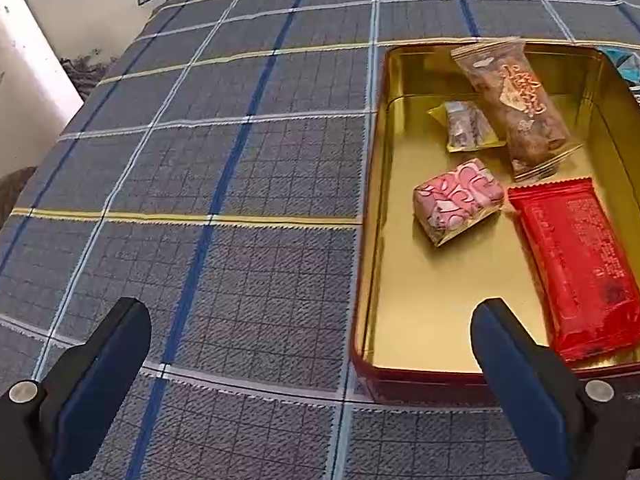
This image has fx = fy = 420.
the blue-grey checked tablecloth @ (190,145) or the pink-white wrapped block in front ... the pink-white wrapped block
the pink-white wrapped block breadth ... 0.034 metres
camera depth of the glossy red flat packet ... 0.188 metres
